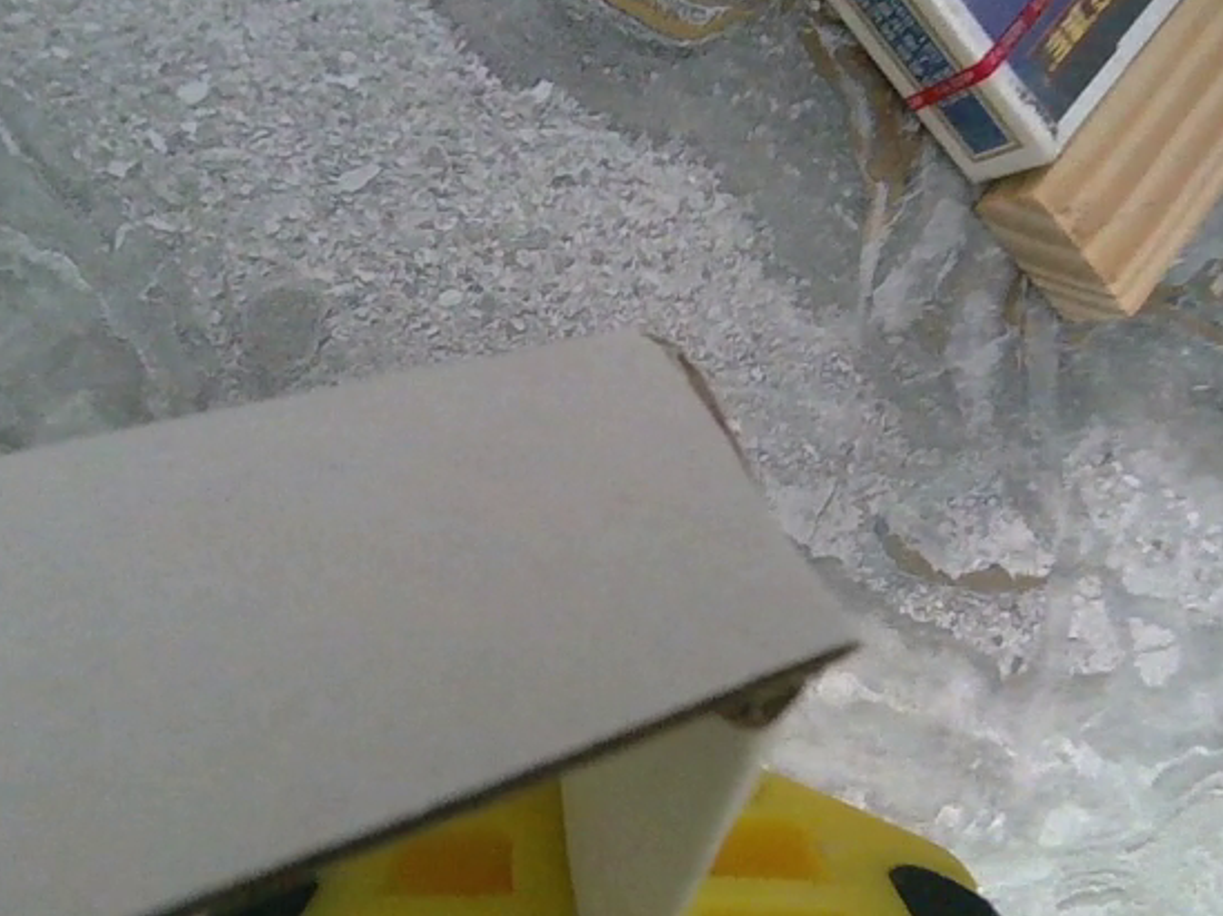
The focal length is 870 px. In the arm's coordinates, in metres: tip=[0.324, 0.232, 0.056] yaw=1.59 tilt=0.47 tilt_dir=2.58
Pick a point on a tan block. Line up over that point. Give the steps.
Tan block: at (1097, 221)
Where the gripper would land: (528, 664)
Error right in the picture ≈ 0.092 m
Error up in the picture ≈ 0.068 m
Picture right, in the arm's axes = (cos(yaw), sin(yaw)) = (cos(1.59), sin(1.59)) = (-0.019, 1.000)
Picture up, in the arm's axes = (-sin(yaw), cos(yaw)) = (-1.000, -0.019)
Move = error right × picture right + error up × picture up = 0.092 × (-0.019, 1.000) + 0.068 × (-1.000, -0.019) = (-0.070, 0.091) m
Goal = tip + move = (0.324, 0.232) + (-0.070, 0.091) = (0.254, 0.323) m
Distance to move = √((-0.070)² + 0.091²) = 0.115 m
Lined up to begin with (within 0.02 m)? 0.115 ≥ 0.02, so no
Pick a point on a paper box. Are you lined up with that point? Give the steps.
Paper box: at (1003, 18)
Where the gripper would land: (528, 664)
Error right in the picture ≈ 0.069 m
Error up in the picture ≈ 0.096 m
Picture right, in the arm's axes = (cos(yaw), sin(yaw)) = (cos(1.59), sin(1.59)) = (-0.019, 1.000)
Picture up, in the arm's axes = (-sin(yaw), cos(yaw)) = (-1.000, -0.019)
Move = error right × picture right + error up × picture up = 0.069 × (-0.019, 1.000) + 0.096 × (-1.000, -0.019) = (-0.097, 0.067) m
Goal = tip + move = (0.324, 0.232) + (-0.097, 0.067) = (0.227, 0.299) m
Distance to move = √((-0.097)² + 0.067²) = 0.118 m
Lined up (within 0.02 m)? 0.118 ≥ 0.02, so no
